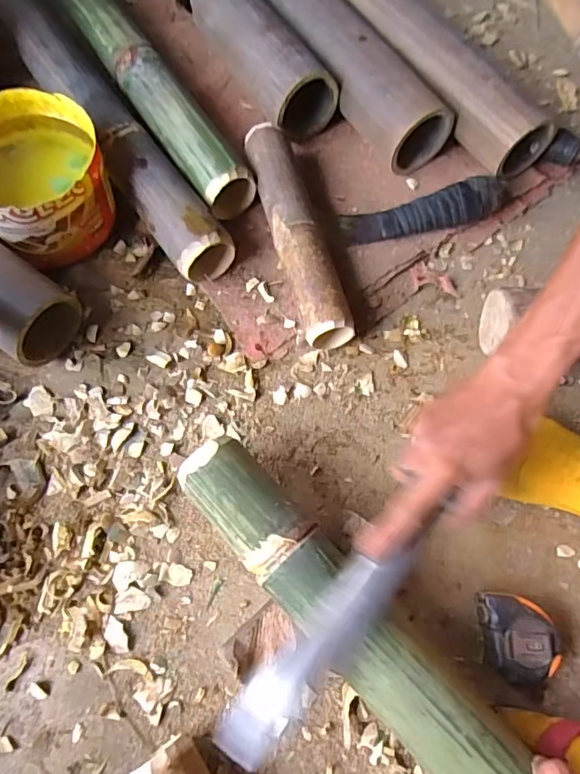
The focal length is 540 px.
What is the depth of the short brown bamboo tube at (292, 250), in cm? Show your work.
Edge pixels: (261, 123), (336, 349)
Real span: about 25.5 cm
Span in the image = sqrt((336 - 261)^2 + (349 - 123)^2) = 238 px
Depth = focal length * real span / span in the image = 540 * 25.5 / 238 = 57.9 cm
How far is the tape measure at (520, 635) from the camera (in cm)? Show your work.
Edge pixels: (519, 595), (519, 688)
Real span: about 7.8 cm
Span in the image = 688 - 595 = 93 px
Depth = focal length * real span / span in the image = 540 * 7.8 / 93 = 45.3 cm
